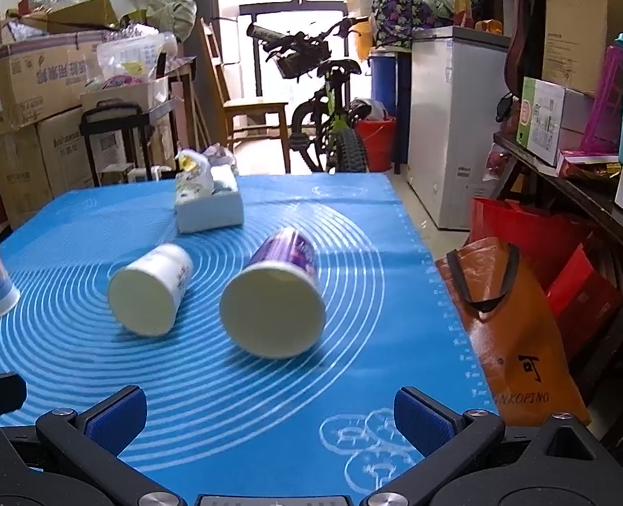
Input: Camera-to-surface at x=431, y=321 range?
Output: 34 cm.
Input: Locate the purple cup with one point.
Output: x=277, y=296
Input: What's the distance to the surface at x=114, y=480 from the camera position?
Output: 5 cm.
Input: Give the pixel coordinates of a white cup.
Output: x=153, y=289
